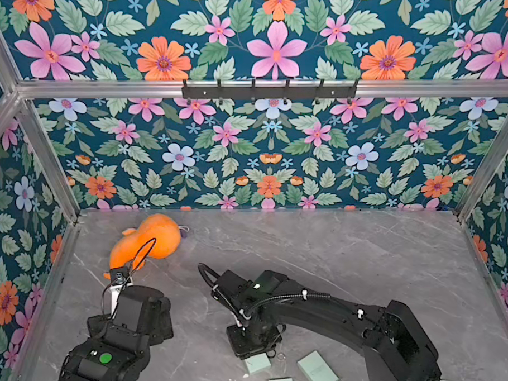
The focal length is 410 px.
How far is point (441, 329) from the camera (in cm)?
98.8
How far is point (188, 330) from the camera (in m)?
0.985
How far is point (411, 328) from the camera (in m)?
0.563
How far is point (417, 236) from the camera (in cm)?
117.6
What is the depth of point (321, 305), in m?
0.616
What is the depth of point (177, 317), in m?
1.006
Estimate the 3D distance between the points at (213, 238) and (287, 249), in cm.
21.2
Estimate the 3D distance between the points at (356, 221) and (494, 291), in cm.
41.2
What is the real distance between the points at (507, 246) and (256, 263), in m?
0.663
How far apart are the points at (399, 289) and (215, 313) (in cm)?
48.2
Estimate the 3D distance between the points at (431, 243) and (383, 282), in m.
0.206
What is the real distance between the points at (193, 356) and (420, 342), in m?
0.532
